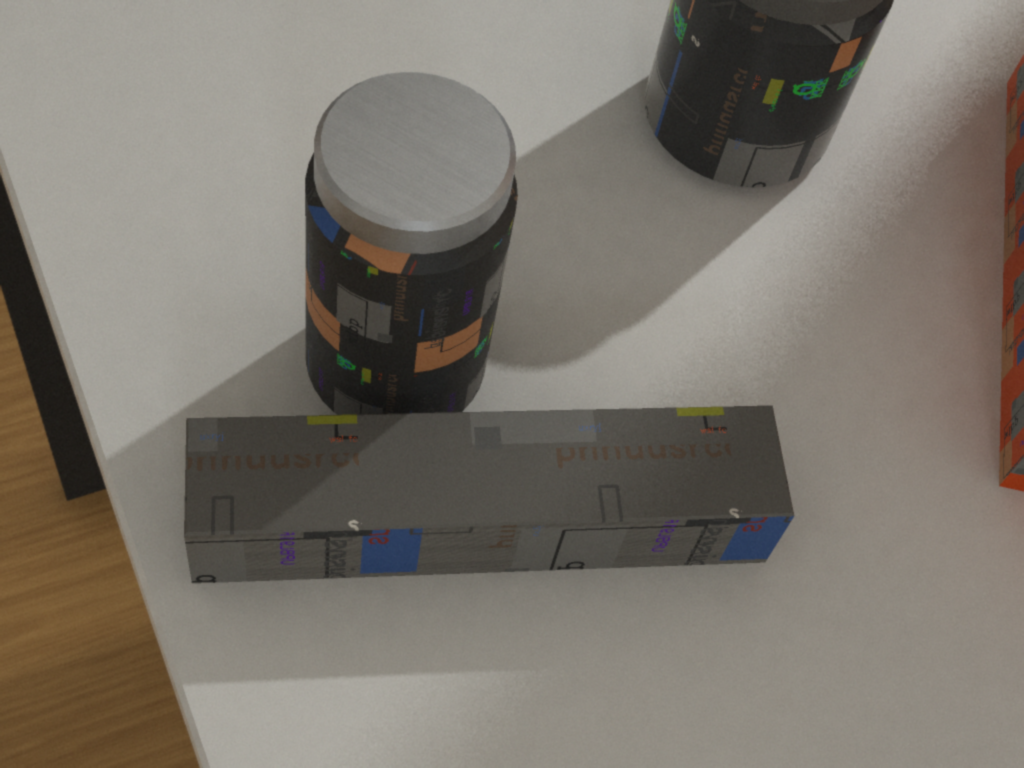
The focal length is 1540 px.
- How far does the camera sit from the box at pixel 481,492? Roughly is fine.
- Approx. 19 inches
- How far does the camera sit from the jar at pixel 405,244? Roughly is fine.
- Approx. 17 inches
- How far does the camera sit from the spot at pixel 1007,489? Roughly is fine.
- Approx. 22 inches
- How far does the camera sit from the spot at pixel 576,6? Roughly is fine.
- Approx. 26 inches
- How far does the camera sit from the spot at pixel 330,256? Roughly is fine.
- Approx. 18 inches
